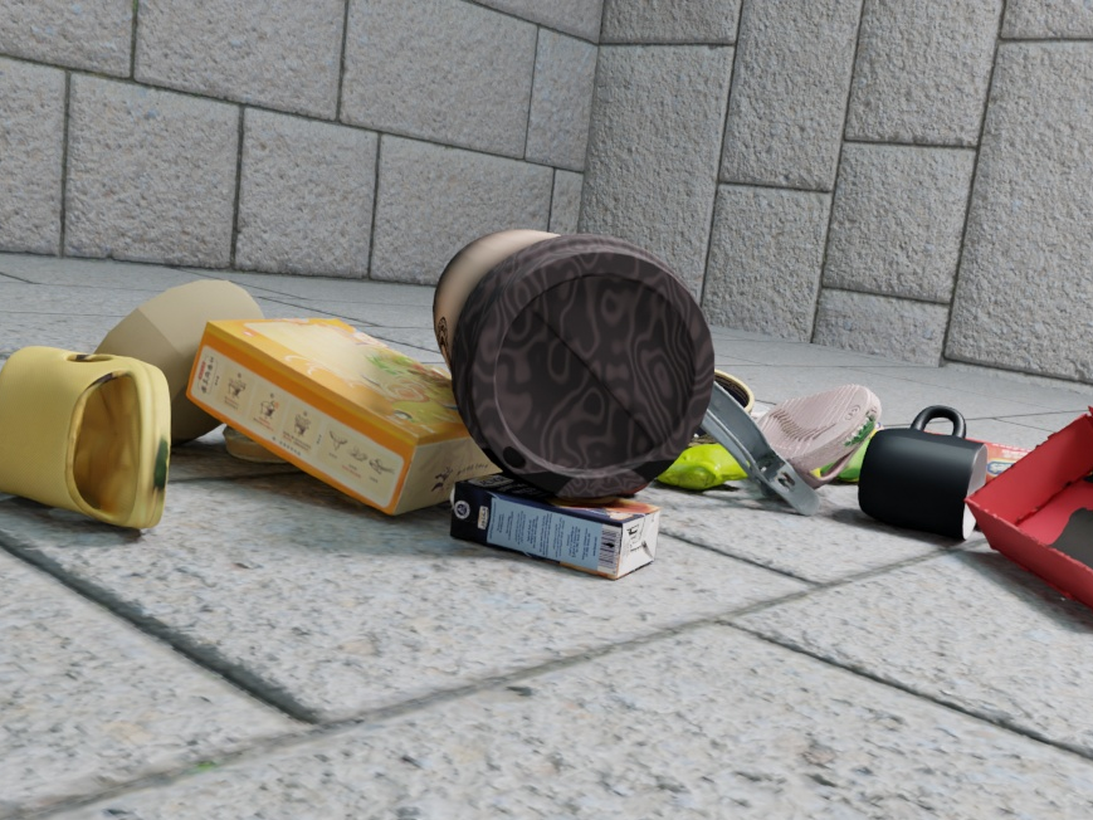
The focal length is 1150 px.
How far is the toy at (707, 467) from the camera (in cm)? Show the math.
Endpoints: (656, 480), (734, 458)
Physical size: about 7.4 cm
Size in the image = sqrt((734 - 656)^2 + (480 - 458)^2) = 81 px
Distance = focal length * physical size / size in the image = 1150 * 7.4 / 81 = 105.1 cm
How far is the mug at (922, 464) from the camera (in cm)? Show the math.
Endpoints: (935, 404), (936, 535)
Physical size: about 11.4 cm
Size in the image = sqrt((936 - 935)^2 + (535 - 404)^2) = 131 px
Distance = focal length * physical size / size in the image = 1150 * 11.4 / 131 = 100.1 cm
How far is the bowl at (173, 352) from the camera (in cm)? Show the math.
Endpoints: (95, 352), (263, 315)
Physical size: about 13.2 cm
Size in the image = sqrt((263 - 95)^2 + (352 - 315)^2) = 172 px
Distance = focal length * physical size / size in the image = 1150 * 13.2 / 172 = 88.3 cm
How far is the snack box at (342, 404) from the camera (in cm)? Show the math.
Endpoints: (207, 324), (497, 471)
Physical size: about 24.6 cm
Size in the image = sqrt((497 - 207)^2 + (471 - 324)^2) = 325 px
Distance = focal length * physical size / size in the image = 1150 * 24.6 / 325 = 87.0 cm
